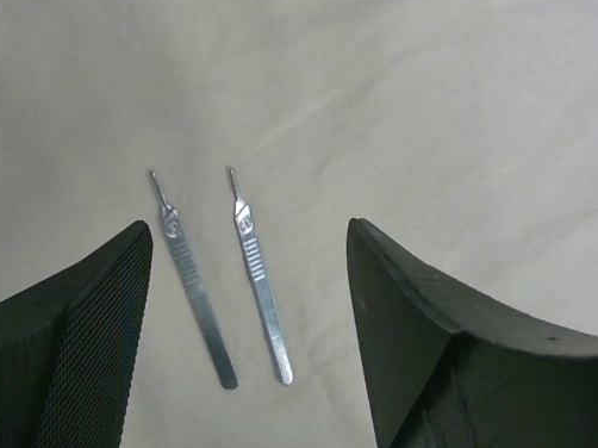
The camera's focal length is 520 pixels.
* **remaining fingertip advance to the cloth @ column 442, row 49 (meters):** 0.14
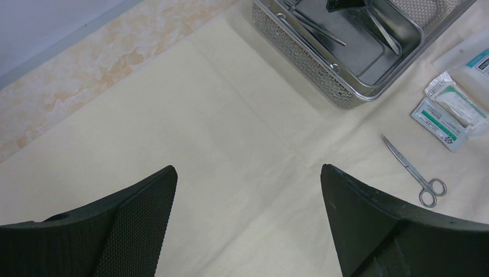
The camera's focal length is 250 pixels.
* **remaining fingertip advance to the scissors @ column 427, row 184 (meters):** 0.12
